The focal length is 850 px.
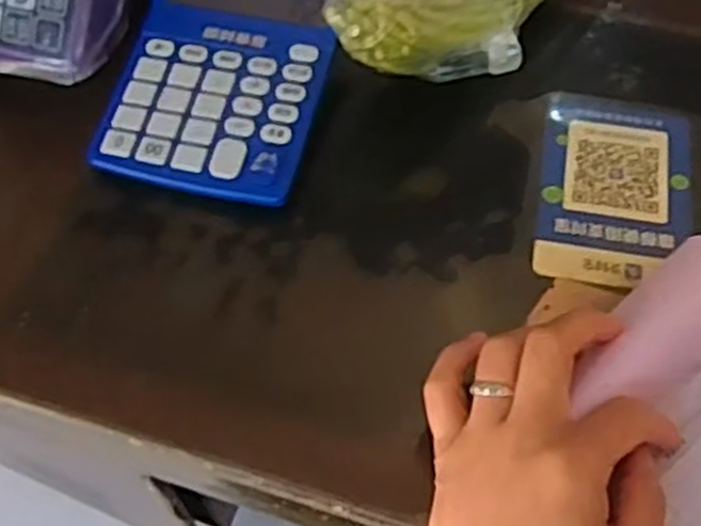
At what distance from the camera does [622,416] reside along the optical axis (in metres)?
0.353

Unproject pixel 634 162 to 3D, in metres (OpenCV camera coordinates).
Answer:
(0.159, -0.057, 0.475)

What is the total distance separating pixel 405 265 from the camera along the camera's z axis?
45.0 centimetres

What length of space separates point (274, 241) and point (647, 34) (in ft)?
0.894

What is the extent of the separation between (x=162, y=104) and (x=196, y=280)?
0.108 m

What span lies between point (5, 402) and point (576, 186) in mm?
315

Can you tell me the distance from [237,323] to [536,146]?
0.639ft

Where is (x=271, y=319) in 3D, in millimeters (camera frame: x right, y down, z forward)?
(-40, 28, 436)

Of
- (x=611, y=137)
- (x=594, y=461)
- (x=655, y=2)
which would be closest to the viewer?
(x=594, y=461)

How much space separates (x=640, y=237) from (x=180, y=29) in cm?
28.7

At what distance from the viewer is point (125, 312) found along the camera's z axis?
442 mm

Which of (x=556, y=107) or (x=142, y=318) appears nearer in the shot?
(x=142, y=318)

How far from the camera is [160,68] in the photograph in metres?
0.490

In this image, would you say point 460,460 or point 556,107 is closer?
point 460,460

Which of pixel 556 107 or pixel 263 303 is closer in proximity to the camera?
pixel 263 303

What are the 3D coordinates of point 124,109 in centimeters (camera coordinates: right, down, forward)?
(-12.9, -8.8, 47.9)

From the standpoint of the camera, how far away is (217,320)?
437 millimetres

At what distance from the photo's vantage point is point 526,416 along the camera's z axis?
1.148 feet

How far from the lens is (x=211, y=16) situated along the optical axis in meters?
0.502

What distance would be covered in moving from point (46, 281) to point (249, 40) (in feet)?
0.587

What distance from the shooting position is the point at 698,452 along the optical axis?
0.387m

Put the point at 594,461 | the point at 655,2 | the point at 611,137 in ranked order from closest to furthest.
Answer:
the point at 594,461
the point at 611,137
the point at 655,2

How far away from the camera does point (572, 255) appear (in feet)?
1.464
